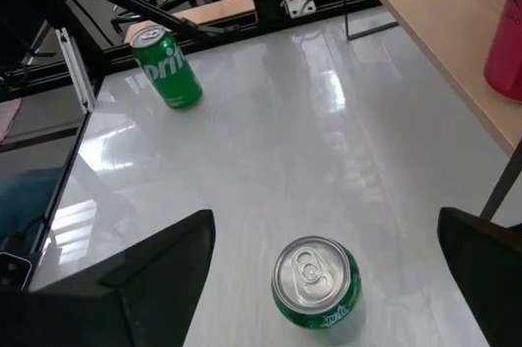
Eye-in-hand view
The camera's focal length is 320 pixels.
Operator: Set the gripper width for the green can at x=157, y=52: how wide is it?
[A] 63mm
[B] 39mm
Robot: A
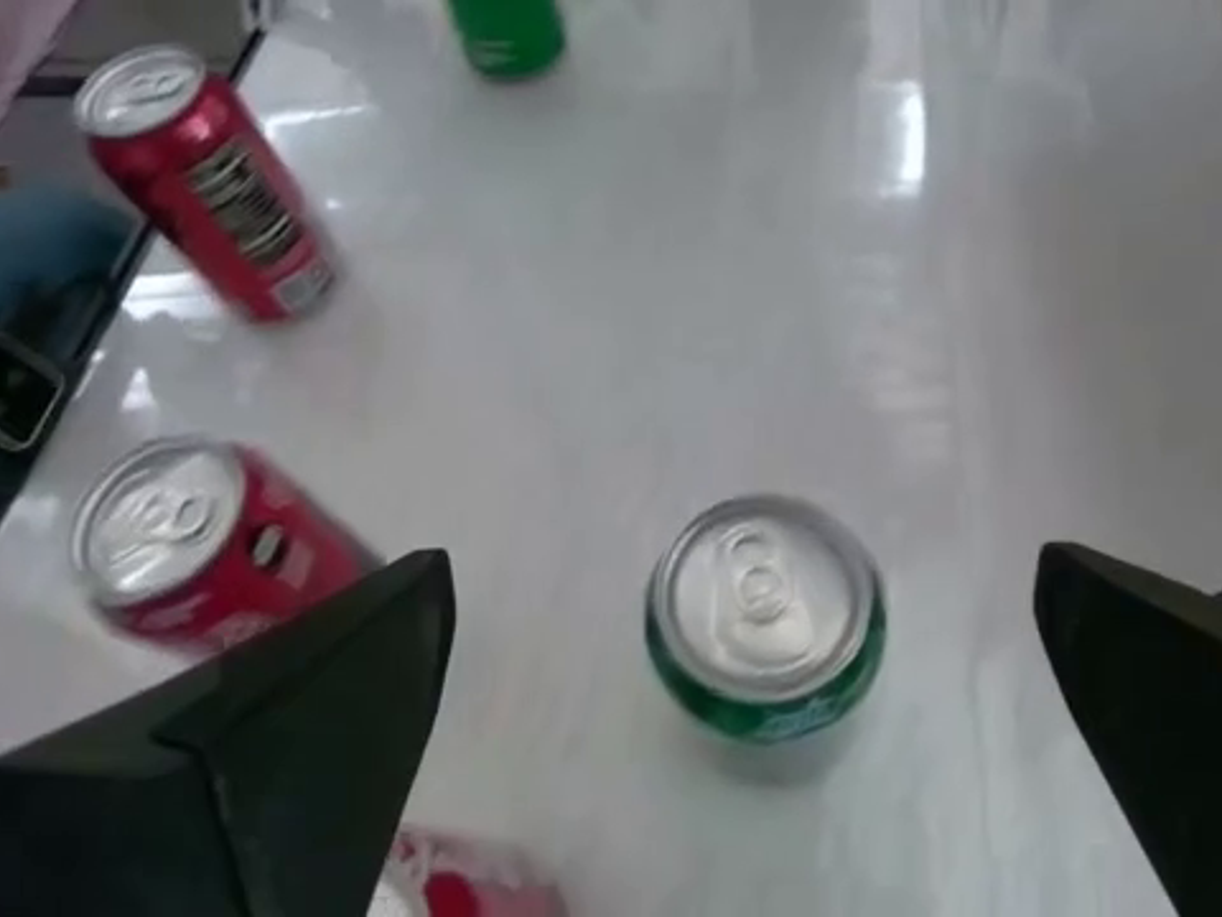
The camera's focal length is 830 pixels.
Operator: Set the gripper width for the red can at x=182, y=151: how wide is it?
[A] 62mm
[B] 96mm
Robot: A
